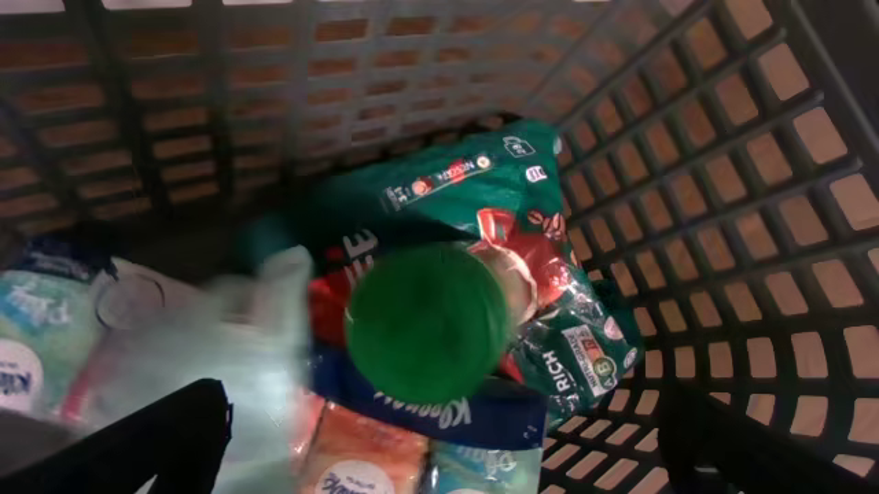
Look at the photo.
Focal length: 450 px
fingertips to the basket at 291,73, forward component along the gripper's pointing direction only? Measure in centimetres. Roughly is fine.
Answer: 14
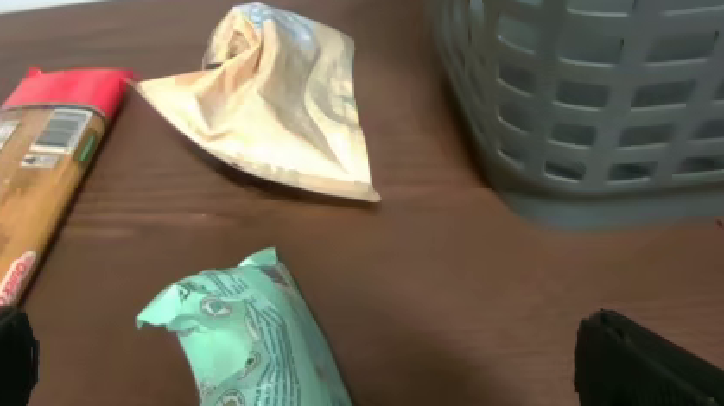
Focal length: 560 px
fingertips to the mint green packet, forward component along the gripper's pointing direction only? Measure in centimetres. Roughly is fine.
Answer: 7
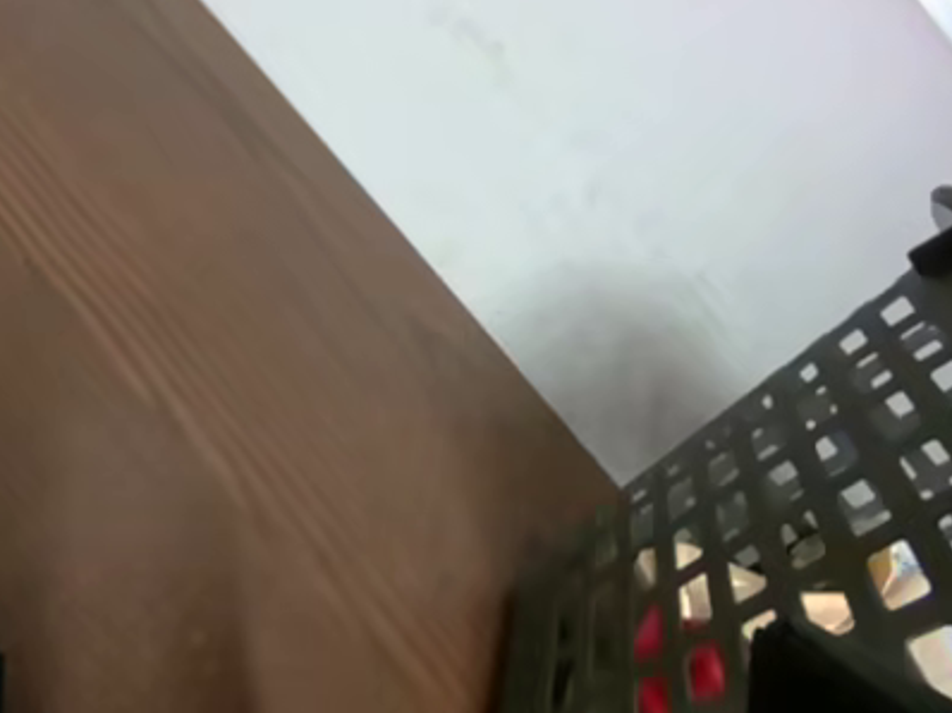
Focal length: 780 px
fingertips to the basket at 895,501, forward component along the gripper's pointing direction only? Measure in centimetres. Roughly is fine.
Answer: 14
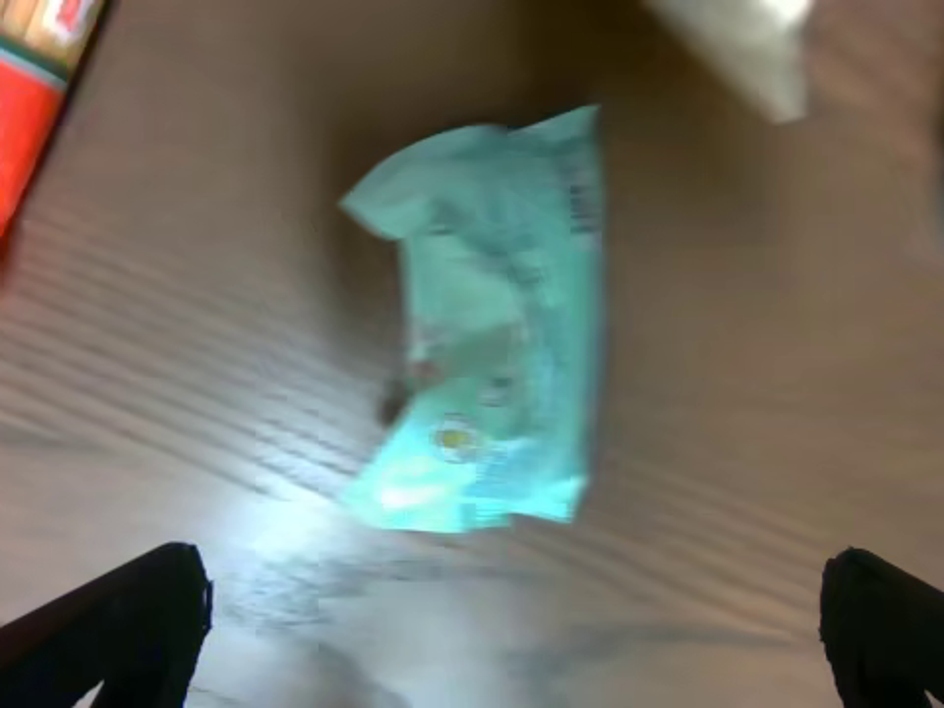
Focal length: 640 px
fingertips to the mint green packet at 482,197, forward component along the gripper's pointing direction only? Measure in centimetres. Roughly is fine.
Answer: 9
